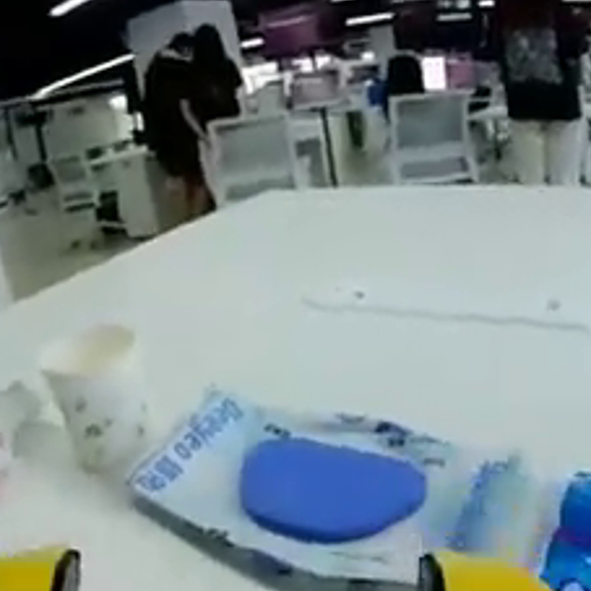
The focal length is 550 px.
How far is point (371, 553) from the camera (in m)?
0.240
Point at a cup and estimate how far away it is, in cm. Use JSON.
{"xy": [97, 384], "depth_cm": 32.9}
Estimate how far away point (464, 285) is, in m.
0.539
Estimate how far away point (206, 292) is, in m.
0.665
